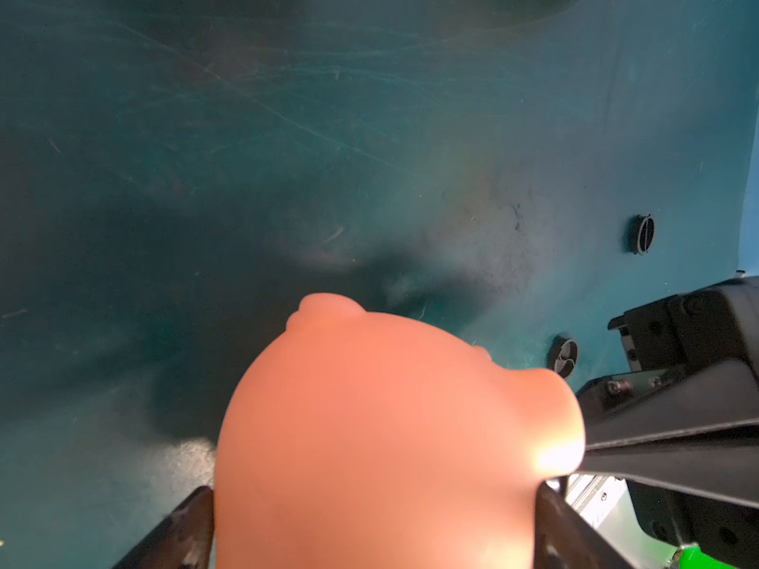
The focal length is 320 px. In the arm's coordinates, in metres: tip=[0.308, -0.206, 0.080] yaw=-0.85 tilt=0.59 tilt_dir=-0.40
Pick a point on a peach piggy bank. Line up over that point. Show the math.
Peach piggy bank: pixel (389, 448)
Spot straight below the gripper: (368, 478)
Error right in the image ≈ -0.002 m
Error up in the image ≈ 0.019 m
Image right, in the arm's axes = (cos(yaw), sin(yaw)) = (cos(-0.85), sin(-0.85)) = (0.660, -0.751)
Image up, in the arm's axes = (-sin(yaw), cos(yaw)) = (0.751, 0.660)
Move = error right × image right + error up × image up = -0.002 × (0.660, -0.751) + 0.019 × (0.751, 0.660) = (0.013, 0.014) m
Target = tip + move = (0.308, -0.206) + (0.013, 0.014) = (0.321, -0.192) m
Length of the move = √(0.013² + 0.014²) = 0.019 m
Lined up to begin with (within 0.02 m)? 0.019 < 0.02, so yes
